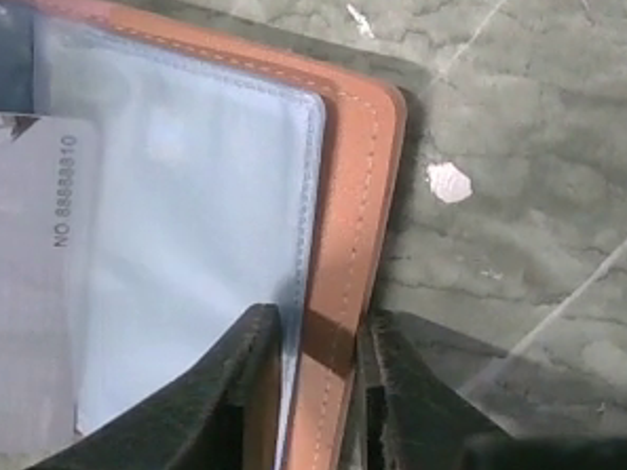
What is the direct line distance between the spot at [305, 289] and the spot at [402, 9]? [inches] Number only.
2.0

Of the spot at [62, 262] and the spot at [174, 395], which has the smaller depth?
spot at [174, 395]

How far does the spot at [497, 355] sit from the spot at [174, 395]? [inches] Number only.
2.5

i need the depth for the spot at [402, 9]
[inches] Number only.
5.1

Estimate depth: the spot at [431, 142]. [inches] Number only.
5.3

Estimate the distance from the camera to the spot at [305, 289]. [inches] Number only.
5.8

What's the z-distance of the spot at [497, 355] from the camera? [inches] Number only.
5.6

